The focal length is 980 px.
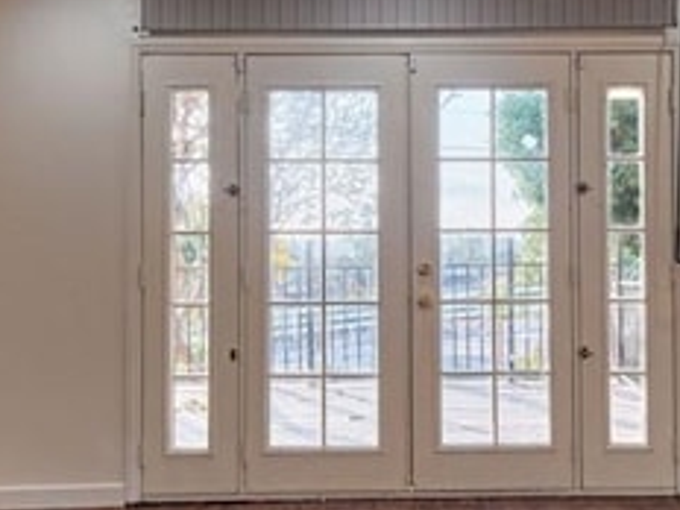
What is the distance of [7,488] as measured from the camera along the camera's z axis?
4756mm

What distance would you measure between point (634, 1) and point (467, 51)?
0.83 meters

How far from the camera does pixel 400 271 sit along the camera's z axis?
468cm

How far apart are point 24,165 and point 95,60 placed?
0.60m

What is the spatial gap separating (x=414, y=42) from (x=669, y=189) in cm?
141

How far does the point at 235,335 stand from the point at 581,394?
5.47 feet

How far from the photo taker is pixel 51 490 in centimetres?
475

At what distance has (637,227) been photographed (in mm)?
4603

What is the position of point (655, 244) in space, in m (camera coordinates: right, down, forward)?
(1.52, -0.05, 4.59)

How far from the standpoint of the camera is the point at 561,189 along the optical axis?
4616 millimetres

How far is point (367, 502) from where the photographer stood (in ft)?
15.3

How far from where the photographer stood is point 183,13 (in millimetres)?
4641

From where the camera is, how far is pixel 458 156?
4.66 metres

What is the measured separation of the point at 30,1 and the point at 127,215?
1108 mm

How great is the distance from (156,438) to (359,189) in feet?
4.96

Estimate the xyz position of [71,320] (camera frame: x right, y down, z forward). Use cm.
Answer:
(-124, 30, 474)

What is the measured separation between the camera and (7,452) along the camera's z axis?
476 cm

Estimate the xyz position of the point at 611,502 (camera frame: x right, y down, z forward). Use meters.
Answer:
(1.27, 1.15, 4.55)
